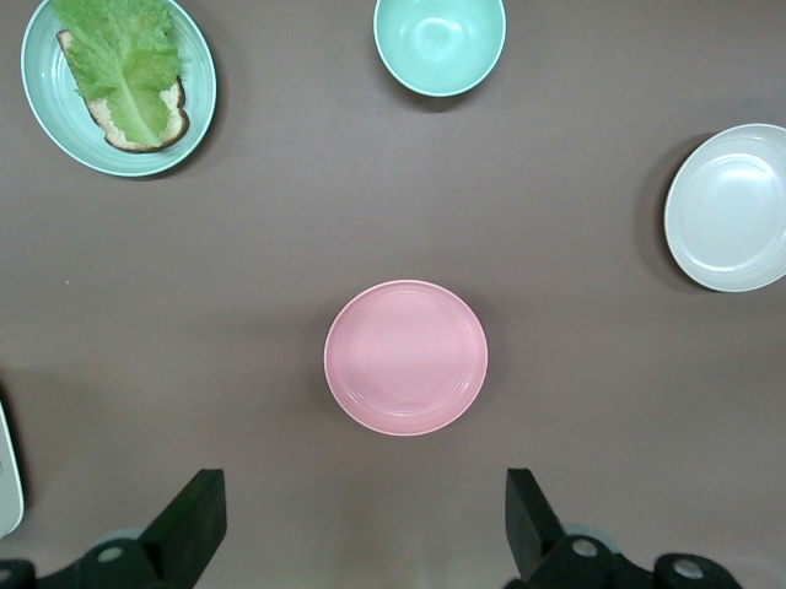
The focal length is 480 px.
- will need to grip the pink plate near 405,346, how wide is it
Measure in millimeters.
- 196 millimeters
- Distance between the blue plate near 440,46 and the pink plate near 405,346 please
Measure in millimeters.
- 349 millimeters
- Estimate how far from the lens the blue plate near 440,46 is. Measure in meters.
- 0.526 meters
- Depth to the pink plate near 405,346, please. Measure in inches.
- 23.4 inches
